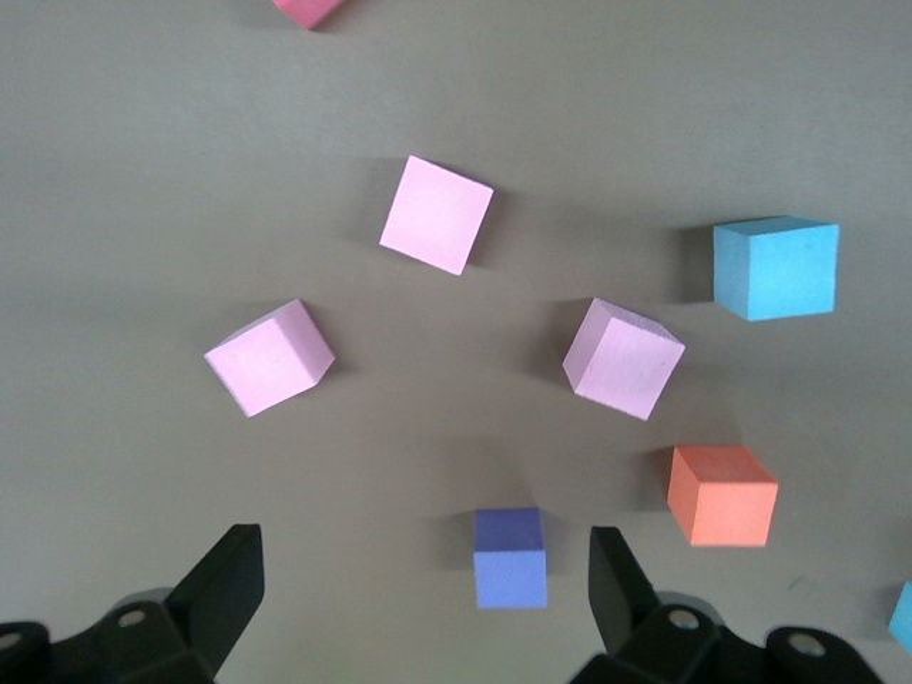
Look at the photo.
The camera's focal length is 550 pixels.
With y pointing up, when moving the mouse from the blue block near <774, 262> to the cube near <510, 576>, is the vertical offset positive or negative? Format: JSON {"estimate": "negative"}
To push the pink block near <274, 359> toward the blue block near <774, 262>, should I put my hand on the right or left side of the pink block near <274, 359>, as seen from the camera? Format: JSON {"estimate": "left"}
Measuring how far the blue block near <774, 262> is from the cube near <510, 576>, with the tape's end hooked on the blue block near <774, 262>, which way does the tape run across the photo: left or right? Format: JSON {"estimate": "left"}
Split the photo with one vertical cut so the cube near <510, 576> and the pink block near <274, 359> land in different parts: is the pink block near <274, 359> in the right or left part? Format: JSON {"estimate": "left"}
